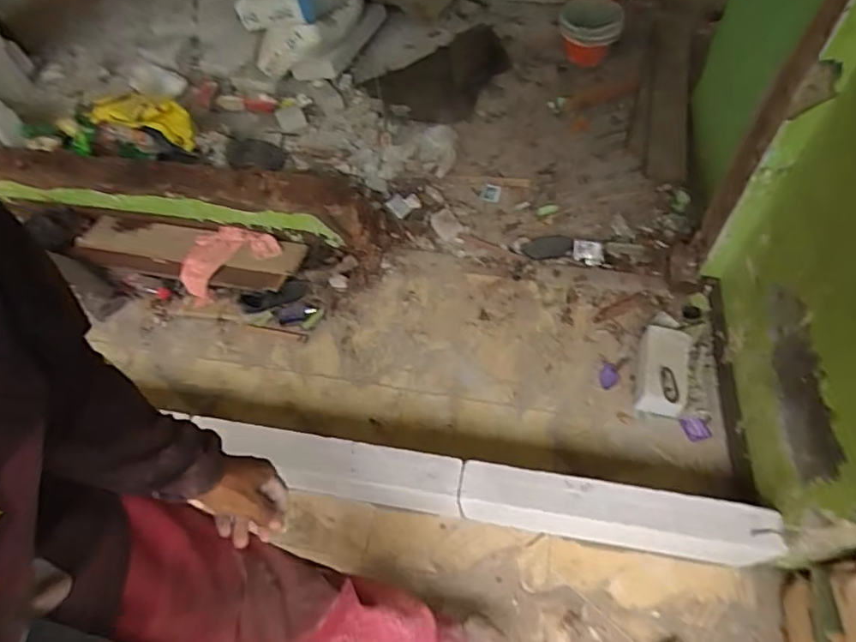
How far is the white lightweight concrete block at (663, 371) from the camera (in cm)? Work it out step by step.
Endpoints: (666, 327), (659, 416)
Physical size ≈ 22.9 cm
Size in the image = √((666 − 659)² + (416 − 327)²) = 89 px
Focal length ≈ 510 px
Distance = focal length × physical size ÷ size in the image = 510 × 22.9 ÷ 89 = 131.2 cm
